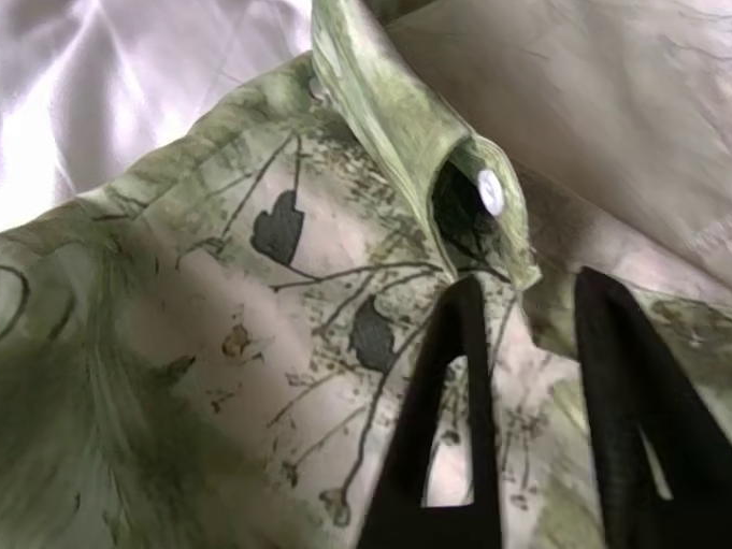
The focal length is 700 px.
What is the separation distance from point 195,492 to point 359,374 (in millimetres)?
54

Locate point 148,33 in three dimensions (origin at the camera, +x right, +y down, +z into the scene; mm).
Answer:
(-78, -87, 276)

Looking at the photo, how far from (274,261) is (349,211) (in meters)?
0.030

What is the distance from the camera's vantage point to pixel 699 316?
19.9cm

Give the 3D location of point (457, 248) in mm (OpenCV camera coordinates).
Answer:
(28, -8, 211)

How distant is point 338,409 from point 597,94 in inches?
5.82

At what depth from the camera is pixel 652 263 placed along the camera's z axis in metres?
0.211

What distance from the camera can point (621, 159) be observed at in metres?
0.234

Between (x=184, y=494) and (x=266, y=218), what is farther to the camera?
(x=266, y=218)

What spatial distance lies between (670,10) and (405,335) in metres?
0.176

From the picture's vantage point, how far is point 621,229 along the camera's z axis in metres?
0.218

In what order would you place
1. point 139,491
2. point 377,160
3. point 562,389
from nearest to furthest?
point 139,491
point 562,389
point 377,160

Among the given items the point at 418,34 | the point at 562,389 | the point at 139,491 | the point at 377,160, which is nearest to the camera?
the point at 139,491

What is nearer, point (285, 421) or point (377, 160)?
point (285, 421)

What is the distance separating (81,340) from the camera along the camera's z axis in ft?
0.580

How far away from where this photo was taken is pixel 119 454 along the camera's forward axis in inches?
6.90

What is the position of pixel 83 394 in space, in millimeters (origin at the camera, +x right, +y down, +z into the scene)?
(-65, 28, 171)

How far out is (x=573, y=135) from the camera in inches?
9.45

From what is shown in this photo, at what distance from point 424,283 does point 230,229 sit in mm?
61

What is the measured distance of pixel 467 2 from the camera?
27.1cm

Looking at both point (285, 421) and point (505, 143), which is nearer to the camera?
point (285, 421)

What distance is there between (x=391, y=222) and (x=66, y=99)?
119 millimetres

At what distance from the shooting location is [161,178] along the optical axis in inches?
9.01
